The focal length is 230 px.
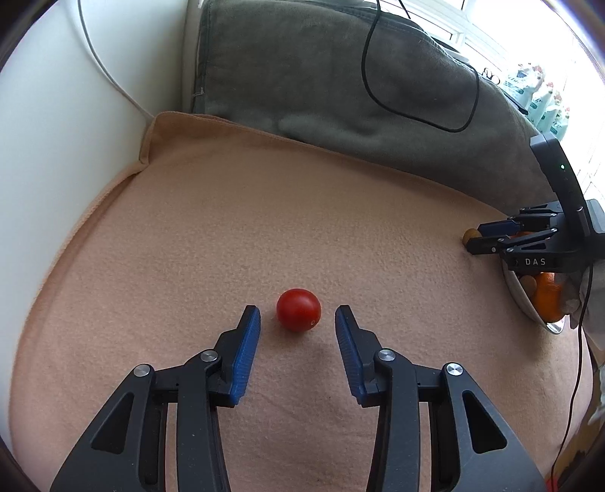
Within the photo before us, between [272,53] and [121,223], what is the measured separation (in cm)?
22.7

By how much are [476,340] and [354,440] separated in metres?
0.135

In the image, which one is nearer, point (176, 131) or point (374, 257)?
point (374, 257)

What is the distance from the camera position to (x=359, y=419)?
0.322 ft

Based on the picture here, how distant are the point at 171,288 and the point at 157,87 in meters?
0.220

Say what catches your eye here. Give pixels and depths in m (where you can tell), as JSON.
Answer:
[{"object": "red cherry tomato", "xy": [299, 315], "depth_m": 0.116}, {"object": "bowl", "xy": [522, 299]}, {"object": "white wall", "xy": [57, 114]}, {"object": "grey plush cushion", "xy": [340, 76], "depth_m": 0.193}, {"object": "peach blanket", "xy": [227, 235], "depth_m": 0.163}, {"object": "black cable", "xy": [369, 92]}]

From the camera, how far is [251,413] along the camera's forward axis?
9.3cm

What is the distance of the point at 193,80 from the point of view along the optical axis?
0.204 meters

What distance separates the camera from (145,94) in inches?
6.21

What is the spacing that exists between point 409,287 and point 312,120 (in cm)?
21.0

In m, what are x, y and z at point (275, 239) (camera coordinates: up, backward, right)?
(0.009, -0.170, -0.017)

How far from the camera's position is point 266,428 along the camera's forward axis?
89 millimetres

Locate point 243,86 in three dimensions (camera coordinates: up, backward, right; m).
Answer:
(0.191, -0.215, -0.064)

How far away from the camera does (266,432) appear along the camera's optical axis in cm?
8.7

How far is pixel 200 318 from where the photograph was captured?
0.394 ft

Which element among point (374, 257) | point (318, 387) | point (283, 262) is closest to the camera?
point (318, 387)

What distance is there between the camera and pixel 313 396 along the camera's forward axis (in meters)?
0.105

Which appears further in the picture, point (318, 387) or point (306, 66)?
point (306, 66)
